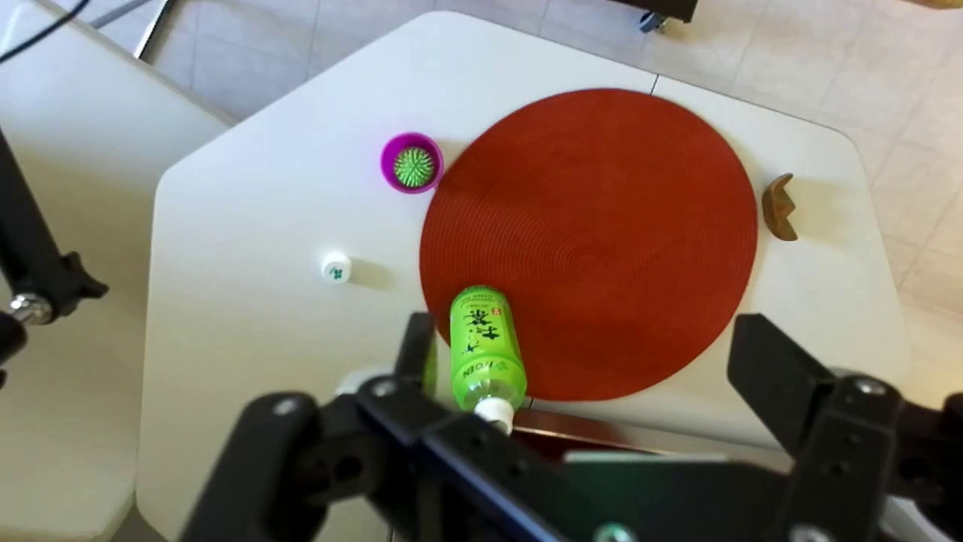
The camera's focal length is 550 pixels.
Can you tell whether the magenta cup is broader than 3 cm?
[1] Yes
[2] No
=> [1]
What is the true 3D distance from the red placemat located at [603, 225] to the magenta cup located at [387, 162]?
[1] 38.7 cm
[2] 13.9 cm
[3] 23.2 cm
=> [3]
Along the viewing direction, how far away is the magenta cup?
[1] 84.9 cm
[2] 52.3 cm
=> [2]
